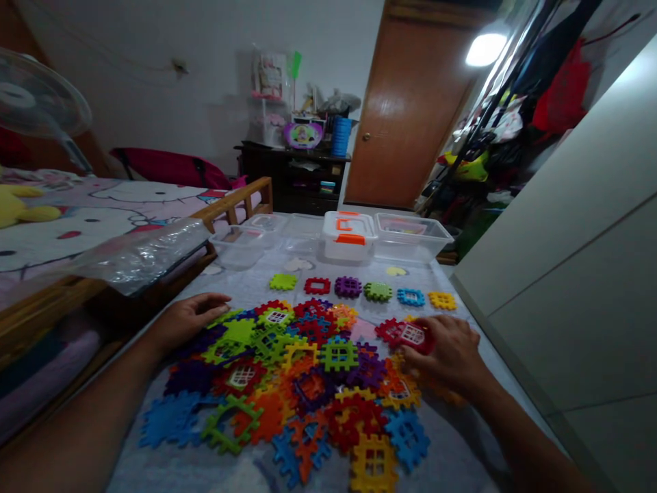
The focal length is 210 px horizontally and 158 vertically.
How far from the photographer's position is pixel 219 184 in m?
1.254

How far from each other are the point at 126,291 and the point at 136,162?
121.5 centimetres

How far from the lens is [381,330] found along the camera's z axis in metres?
0.394

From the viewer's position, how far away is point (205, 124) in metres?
1.975

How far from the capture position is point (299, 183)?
196.2 cm

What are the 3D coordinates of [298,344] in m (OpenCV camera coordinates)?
(-0.045, 0.195, 0.326)

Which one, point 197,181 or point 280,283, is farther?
point 197,181

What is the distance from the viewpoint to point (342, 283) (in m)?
0.464

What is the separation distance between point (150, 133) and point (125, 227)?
6.129ft

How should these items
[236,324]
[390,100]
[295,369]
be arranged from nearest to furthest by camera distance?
[295,369] < [236,324] < [390,100]

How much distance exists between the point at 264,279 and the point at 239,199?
0.471 m

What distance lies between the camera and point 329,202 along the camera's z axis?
6.345 feet

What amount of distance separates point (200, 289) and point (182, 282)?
0.167m

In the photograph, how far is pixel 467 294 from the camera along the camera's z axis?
1.181m

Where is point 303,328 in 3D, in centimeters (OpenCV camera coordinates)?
(-3.9, 17.7, 35.3)

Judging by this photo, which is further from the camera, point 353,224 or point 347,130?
point 347,130

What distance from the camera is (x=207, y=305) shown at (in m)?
0.378

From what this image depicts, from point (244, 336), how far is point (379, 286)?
0.937 ft

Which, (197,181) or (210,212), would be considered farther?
(197,181)

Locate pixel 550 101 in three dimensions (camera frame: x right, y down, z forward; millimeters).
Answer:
(1149, -1001, 1034)

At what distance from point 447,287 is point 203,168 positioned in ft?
4.352

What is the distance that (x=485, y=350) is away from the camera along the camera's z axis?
944 millimetres

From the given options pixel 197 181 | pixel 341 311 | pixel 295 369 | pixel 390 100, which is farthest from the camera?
pixel 390 100
